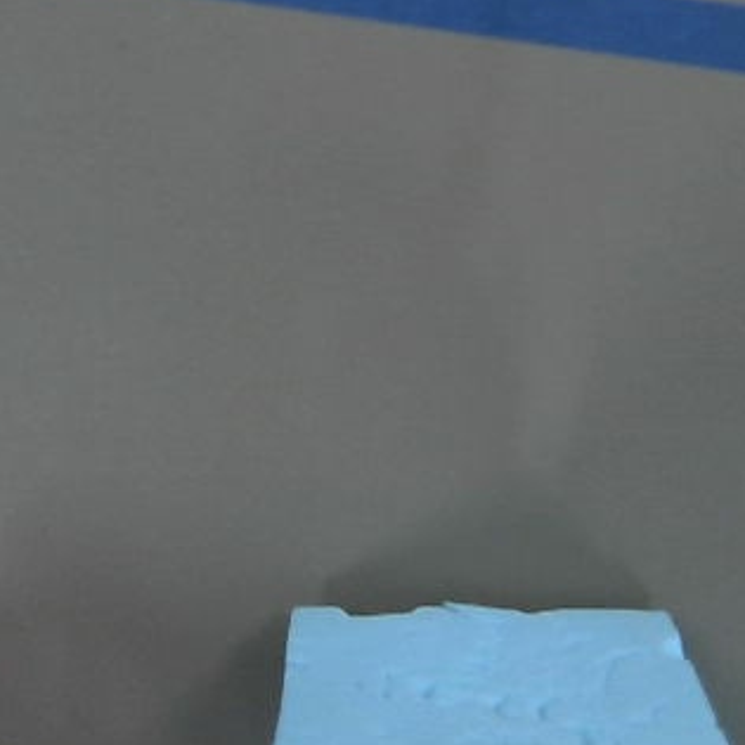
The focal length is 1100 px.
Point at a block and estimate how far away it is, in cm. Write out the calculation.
Pixel: (455, 724)
Opposite edges: (277, 727), (717, 727)
Size in pixels = 717 - 277 = 440 px
Actual size ≈ 5.9 cm
Depth = focal length × actual size / size in pixels = 1100 × 5.9 / 440 = 14.8 cm
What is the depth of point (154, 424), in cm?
17.8
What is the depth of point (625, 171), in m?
0.172
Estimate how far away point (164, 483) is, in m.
0.180
